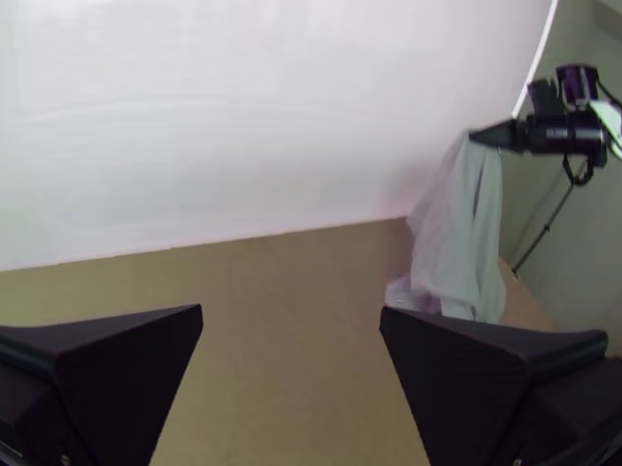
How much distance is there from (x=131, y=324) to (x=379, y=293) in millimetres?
470

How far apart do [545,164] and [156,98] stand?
172.9 centimetres

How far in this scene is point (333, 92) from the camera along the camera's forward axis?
0.440m

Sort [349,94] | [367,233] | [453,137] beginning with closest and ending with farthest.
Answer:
[349,94], [367,233], [453,137]

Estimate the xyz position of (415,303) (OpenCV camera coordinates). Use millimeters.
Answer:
(168, 113, 463)

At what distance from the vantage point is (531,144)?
0.314 metres

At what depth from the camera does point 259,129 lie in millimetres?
418

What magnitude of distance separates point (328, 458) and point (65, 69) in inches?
20.52

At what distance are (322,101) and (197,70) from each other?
0.200 metres

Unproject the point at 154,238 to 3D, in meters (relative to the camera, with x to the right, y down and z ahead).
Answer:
(-0.240, 0.008, 0.428)

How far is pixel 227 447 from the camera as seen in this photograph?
25.0cm

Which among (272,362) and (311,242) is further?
(311,242)

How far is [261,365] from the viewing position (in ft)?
1.119

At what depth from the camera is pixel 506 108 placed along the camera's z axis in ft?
2.513

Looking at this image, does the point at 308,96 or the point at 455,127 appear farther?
the point at 455,127

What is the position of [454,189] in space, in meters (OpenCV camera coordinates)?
(0.191, -0.057, 0.372)

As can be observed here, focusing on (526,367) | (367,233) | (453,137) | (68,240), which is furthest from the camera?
(453,137)

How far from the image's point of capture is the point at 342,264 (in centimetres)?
52.9

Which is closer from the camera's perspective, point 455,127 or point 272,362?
point 272,362

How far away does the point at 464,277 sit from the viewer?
0.372m

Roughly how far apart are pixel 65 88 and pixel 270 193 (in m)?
0.357

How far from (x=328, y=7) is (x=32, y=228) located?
1.698 feet

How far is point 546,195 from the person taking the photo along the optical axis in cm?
126.5
